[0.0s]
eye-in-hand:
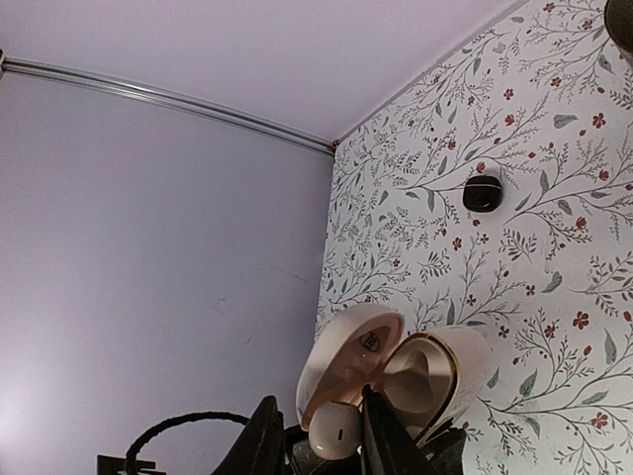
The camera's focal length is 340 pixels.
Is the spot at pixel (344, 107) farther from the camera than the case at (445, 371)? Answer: Yes.
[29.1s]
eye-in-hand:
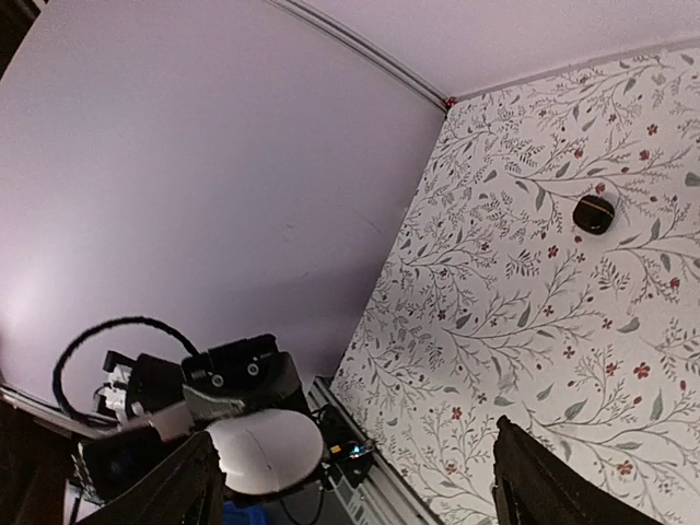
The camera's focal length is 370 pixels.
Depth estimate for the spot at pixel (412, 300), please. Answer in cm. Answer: 65.4 cm.
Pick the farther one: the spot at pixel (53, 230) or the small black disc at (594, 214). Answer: The spot at pixel (53, 230).
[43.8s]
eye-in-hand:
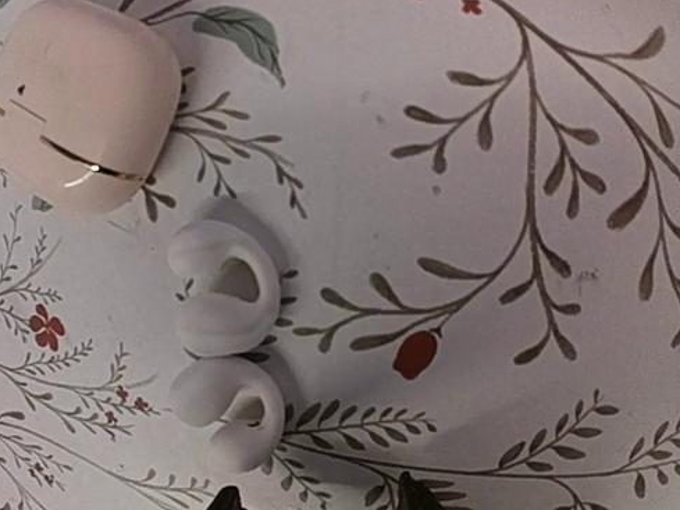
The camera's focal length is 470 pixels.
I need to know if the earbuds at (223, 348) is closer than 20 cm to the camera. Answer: Yes.
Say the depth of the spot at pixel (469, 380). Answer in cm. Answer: 9.3 cm.
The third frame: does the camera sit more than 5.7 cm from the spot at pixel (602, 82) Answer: Yes.
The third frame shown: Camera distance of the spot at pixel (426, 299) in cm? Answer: 9.3 cm.
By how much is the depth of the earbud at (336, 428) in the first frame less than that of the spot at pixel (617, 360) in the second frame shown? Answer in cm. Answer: 22.5 cm.
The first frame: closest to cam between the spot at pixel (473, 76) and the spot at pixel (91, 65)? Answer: The spot at pixel (473, 76).
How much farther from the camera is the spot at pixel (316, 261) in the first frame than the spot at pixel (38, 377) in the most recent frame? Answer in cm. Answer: 72.9 cm.
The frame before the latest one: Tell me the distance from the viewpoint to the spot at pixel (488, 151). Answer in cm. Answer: 62.6 cm.
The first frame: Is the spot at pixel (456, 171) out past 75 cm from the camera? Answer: No.
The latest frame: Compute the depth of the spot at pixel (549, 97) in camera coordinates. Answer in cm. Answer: 8.3 cm.
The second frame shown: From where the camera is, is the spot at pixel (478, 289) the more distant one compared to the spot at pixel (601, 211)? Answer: Yes.
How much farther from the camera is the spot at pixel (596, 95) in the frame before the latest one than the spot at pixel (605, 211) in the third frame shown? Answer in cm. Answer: 35.3 cm.
